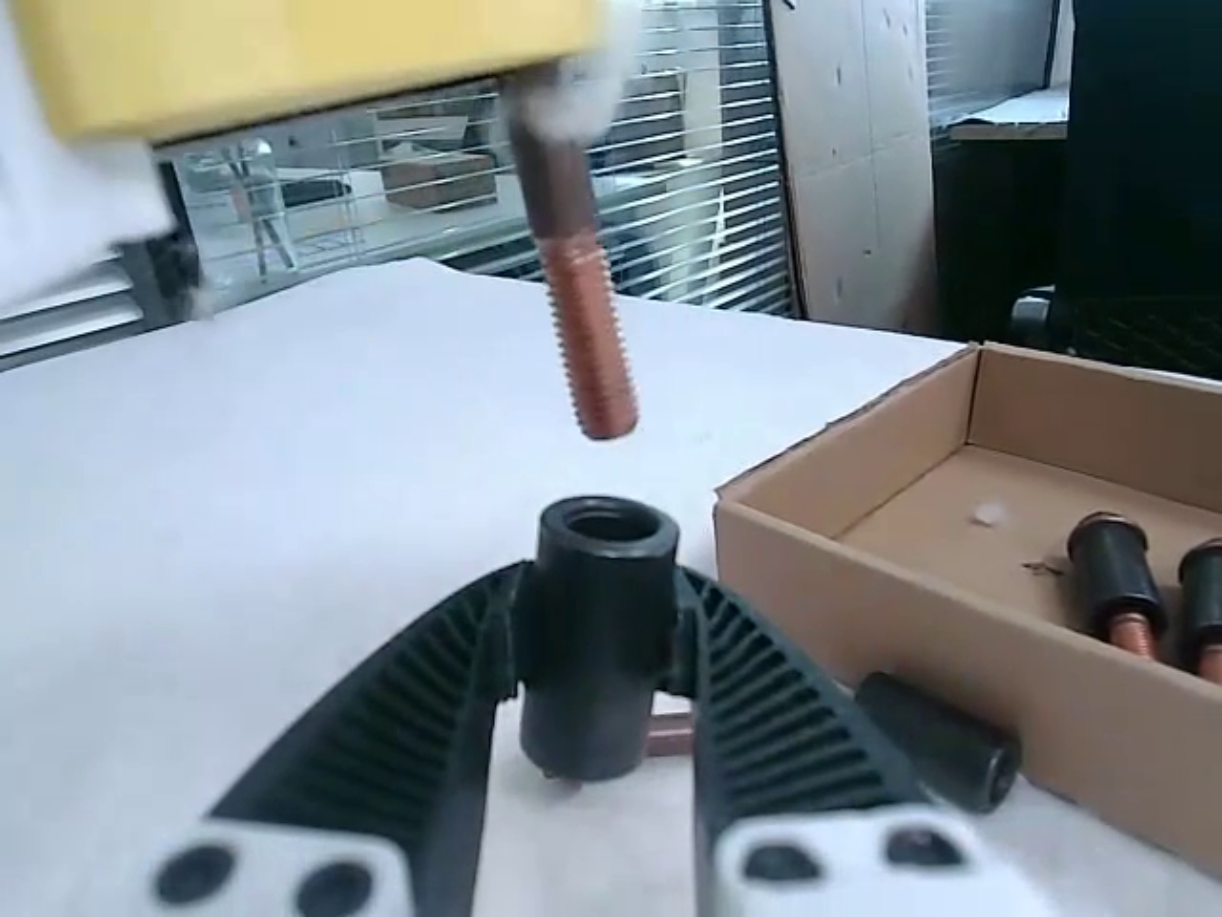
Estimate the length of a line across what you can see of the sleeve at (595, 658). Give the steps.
True span ≈ 4.1 cm
Endpoints: (587, 779), (606, 497)
Span in the image = √((606 − 587)² + (779 − 497)²) = 283 px
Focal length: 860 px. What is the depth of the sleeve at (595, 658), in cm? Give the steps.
Depth = focal length × true span ÷ span in the image = 860 × 4.1 ÷ 283 = 12.5 cm
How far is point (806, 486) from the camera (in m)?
0.289
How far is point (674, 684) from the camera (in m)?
0.120
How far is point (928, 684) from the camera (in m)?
0.216
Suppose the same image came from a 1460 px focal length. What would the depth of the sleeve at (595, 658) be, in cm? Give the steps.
Depth = focal length × true span ÷ span in the image = 1460 × 4.1 ÷ 283 = 21.2 cm
